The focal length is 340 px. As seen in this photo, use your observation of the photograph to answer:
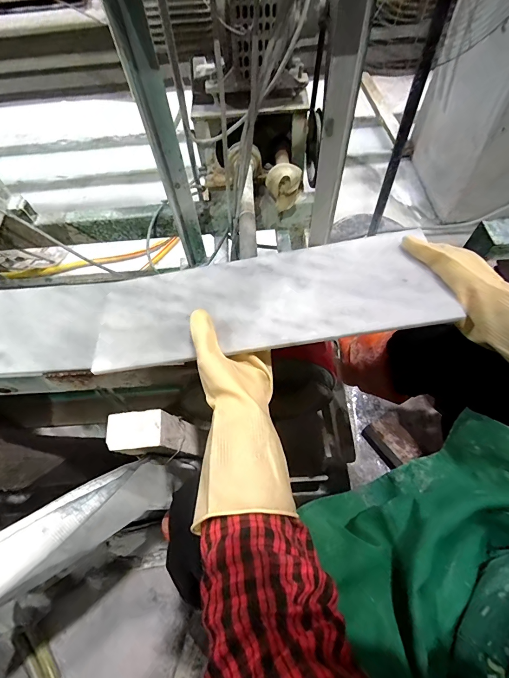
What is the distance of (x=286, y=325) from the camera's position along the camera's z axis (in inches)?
16.18

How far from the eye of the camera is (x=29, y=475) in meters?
0.665

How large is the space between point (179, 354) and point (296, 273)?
0.189 metres

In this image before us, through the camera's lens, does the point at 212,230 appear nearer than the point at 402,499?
No

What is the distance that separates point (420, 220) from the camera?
63.65 inches

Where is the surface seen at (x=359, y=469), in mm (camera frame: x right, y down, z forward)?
(334, 415, 1071)

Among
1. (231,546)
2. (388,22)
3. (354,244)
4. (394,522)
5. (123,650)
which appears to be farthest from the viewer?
(388,22)

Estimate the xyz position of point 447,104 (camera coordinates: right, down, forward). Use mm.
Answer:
(866, -1051, 1511)

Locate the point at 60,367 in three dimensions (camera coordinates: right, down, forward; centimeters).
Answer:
(-26.9, 4.0, 46.8)

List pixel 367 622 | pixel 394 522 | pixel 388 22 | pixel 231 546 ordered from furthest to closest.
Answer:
pixel 388 22 > pixel 394 522 > pixel 367 622 > pixel 231 546

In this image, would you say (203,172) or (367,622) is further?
(203,172)

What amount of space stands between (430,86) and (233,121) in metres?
1.147

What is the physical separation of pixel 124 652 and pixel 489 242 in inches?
49.61

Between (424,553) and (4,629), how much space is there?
109.8cm

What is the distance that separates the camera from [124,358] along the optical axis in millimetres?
430

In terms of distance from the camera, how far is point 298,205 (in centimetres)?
101.6

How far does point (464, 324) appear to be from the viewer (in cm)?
39.2

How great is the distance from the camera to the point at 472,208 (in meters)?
1.466

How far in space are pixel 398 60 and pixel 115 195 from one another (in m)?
1.368

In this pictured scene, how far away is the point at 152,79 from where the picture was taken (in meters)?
0.609

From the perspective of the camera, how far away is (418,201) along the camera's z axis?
167.5cm

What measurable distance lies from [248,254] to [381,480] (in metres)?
0.494

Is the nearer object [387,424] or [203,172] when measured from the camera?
[203,172]
